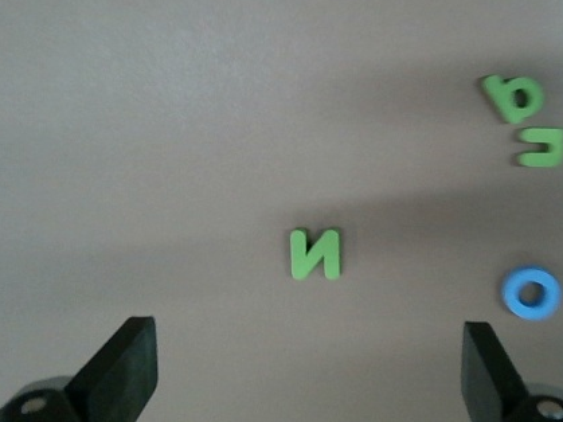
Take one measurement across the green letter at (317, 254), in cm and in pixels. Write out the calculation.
Actual size ≈ 3.1 cm
Endpoints: (290, 254), (339, 254)
Size in the image = 339 - 290 = 49 px
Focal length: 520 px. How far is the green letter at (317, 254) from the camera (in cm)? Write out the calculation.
Depth = focal length · actual size / size in the image = 520 · 3.1 / 49 = 32.9 cm
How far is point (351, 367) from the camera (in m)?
0.350
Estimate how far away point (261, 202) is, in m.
0.336
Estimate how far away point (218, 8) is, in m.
0.320
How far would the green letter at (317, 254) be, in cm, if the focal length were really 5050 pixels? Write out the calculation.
Depth = focal length · actual size / size in the image = 5050 · 3.1 / 49 = 319.5 cm
